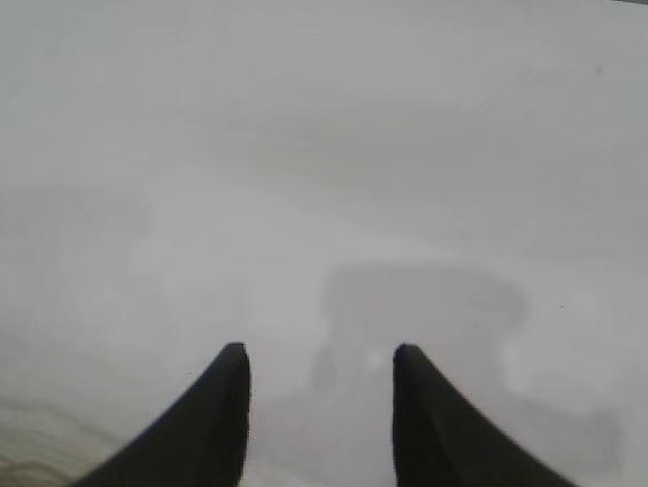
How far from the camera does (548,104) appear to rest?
0.241 m

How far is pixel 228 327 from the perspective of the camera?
0.254 m

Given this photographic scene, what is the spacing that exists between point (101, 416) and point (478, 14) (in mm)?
246

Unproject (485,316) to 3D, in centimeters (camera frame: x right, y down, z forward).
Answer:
(6.5, 2.9, 23.3)

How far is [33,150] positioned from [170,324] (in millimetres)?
116

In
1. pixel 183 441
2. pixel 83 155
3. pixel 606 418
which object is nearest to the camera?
pixel 183 441

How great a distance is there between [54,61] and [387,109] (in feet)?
0.577

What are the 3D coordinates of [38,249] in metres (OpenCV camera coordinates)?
(-0.136, 0.003, 0.278)

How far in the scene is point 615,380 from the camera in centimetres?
21.9

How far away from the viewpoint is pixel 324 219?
0.830 ft

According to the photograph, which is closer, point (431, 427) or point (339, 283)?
point (431, 427)

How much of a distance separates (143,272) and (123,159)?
0.185 ft

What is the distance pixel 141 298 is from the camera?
0.865 feet

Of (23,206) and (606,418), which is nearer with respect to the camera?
(606,418)

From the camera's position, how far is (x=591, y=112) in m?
0.237

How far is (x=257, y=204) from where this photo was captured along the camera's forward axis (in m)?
0.260

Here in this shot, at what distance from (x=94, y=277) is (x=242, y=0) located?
15.4 cm

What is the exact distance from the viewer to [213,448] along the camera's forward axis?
87 mm

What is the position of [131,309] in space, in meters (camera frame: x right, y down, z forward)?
(-0.087, 0.030, 0.264)

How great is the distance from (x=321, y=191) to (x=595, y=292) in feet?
0.387

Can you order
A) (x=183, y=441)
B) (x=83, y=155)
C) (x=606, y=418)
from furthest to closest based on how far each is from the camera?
(x=83, y=155) → (x=606, y=418) → (x=183, y=441)

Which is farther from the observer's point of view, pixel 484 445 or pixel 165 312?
pixel 165 312

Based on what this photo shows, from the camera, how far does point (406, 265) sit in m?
0.243
